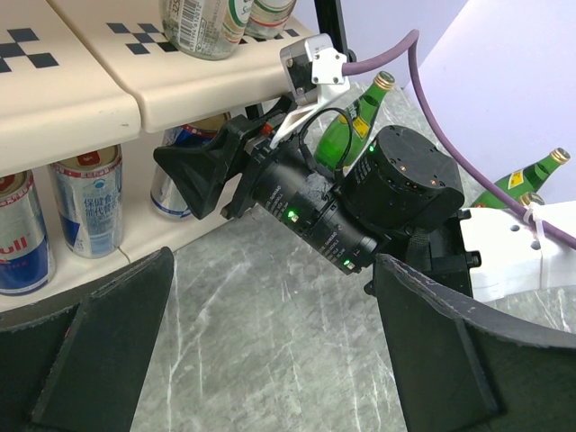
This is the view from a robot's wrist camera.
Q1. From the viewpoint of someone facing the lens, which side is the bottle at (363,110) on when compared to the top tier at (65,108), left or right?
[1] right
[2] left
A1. [2]

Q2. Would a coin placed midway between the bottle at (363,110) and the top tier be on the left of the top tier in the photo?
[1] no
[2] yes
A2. [1]

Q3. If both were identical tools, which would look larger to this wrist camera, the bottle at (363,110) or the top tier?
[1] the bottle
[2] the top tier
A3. [2]

